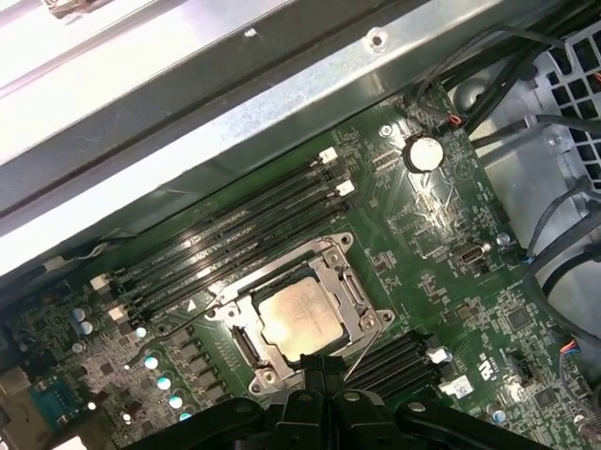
How far does the surface at [362, 355] lie from the point of view of this shot? Round it.
Answer: ~23 centimetres.
Give the depth of the cpu seen at [299, 322] relative to the camera. Round it.
Answer: ~23 centimetres.
Work out how far the motherboard seen at [441, 235] is from the camera's viewpoint. Round it.
Answer: ~23 centimetres.
camera to the surface at [61, 140] distance pls
Round it.
Answer: ~7 centimetres.
